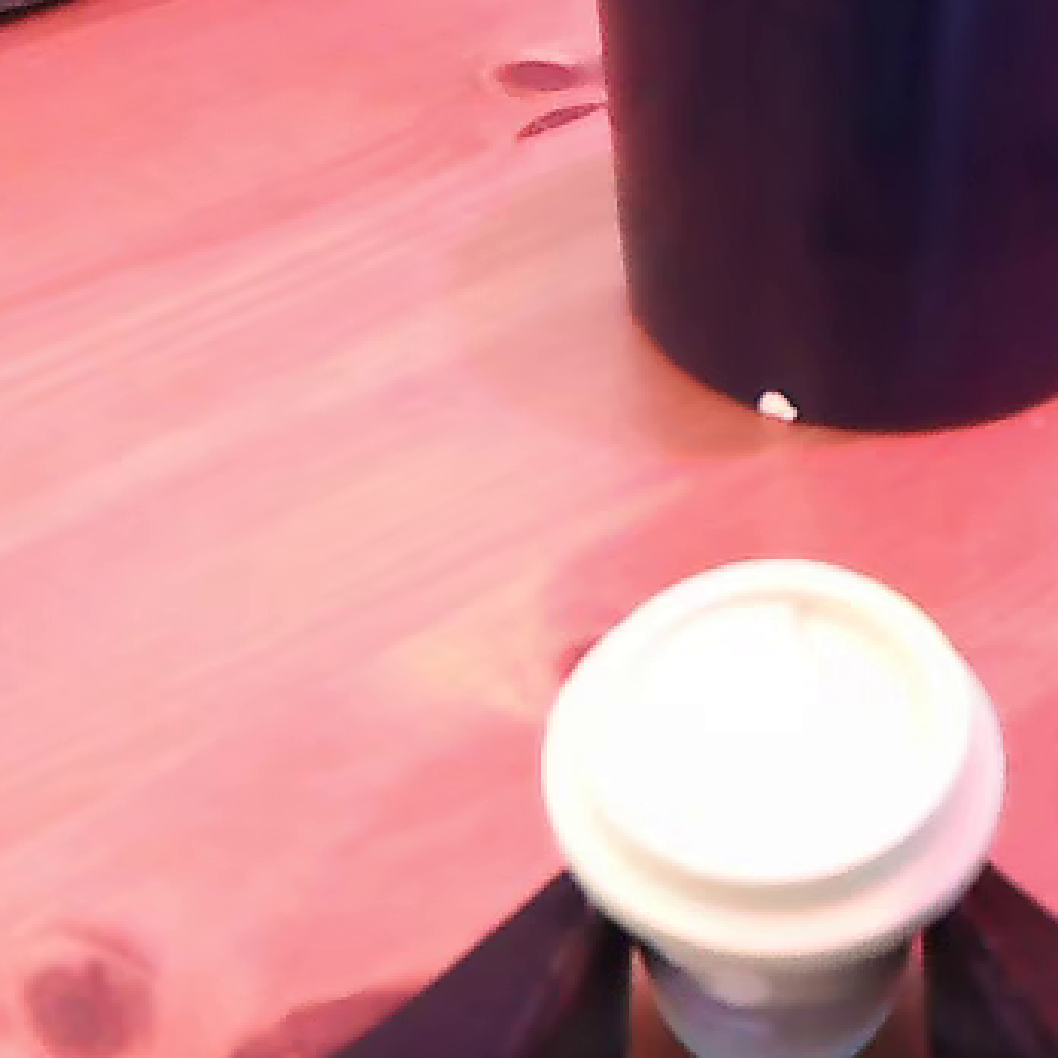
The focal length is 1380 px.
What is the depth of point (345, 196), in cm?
24.0
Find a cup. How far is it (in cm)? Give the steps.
Pixel: (776, 749)
Edges: (614, 917), (977, 685)
Size in the image = sqrt((977 - 614)**2 + (917 - 685)**2) = 431 px
Actual size ~ 3.1 cm
Depth = focal length * actual size / size in the image = 1380 * 3.1 / 431 = 9.9 cm
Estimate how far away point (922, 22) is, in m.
0.154
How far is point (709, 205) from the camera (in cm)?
18.2
